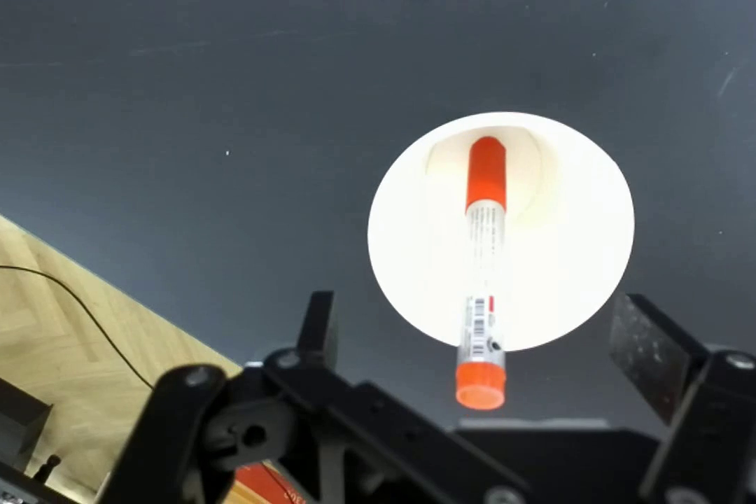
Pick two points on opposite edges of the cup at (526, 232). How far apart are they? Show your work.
True size ≈ 8.9 cm
Endpoints: (369, 218), (632, 242)
Apparent size = √((632 - 369)² + (242 - 218)²) = 264 px
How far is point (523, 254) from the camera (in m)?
0.238
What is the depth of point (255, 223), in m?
0.311
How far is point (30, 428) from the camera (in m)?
1.420
